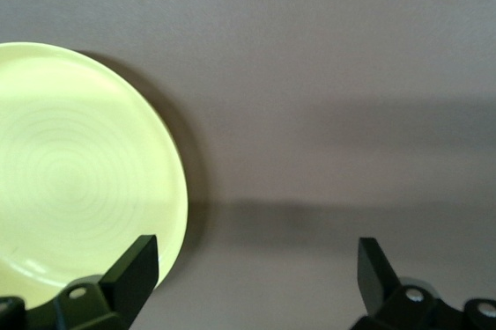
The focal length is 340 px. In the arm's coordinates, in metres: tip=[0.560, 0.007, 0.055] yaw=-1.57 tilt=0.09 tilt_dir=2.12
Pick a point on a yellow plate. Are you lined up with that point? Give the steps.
Yellow plate: at (84, 173)
Going straight down, the gripper lands at: (273, 199)
Offset right in the picture ≈ -0.127 m
Offset up in the picture ≈ 0.016 m
Picture right, in the arm's axes = (cos(yaw), sin(yaw)) = (cos(-1.57), sin(-1.57)) = (0.001, -1.000)
Picture up, in the arm's axes = (-sin(yaw), cos(yaw)) = (1.000, 0.001)
Move = offset right × picture right + offset up × picture up = -0.127 × (0.001, -1.000) + 0.016 × (1.000, 0.001) = (0.016, 0.127) m
Goal = tip + move = (0.560, 0.007) + (0.016, 0.127) = (0.576, 0.134) m
Distance to move = √(0.016² + 0.127²) = 0.128 m
Lined up (within 0.02 m)? 0.128 ≥ 0.02, so no
